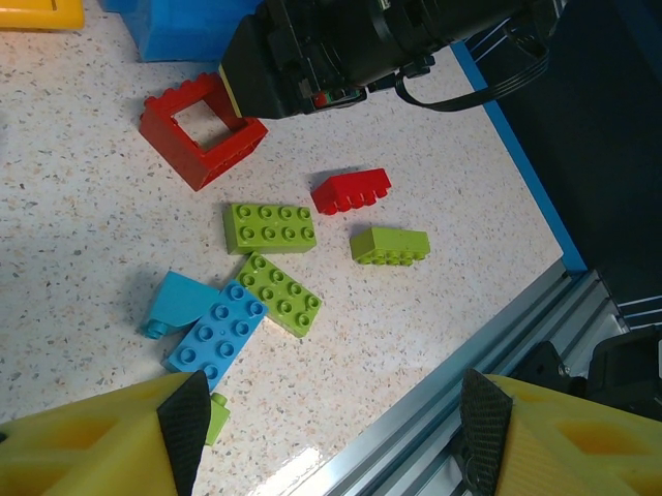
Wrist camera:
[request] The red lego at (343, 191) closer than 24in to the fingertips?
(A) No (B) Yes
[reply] B
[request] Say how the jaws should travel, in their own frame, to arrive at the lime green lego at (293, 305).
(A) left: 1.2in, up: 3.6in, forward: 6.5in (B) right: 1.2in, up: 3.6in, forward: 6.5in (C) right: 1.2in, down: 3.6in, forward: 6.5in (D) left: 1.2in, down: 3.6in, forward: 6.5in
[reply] D
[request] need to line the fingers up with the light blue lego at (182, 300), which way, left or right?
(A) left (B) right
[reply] A
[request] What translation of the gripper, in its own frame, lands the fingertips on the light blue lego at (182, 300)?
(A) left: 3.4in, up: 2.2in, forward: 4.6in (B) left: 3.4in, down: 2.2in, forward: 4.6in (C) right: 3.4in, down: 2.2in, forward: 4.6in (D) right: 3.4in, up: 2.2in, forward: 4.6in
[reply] B
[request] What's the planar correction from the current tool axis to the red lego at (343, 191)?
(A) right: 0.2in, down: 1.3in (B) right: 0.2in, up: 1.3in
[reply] A
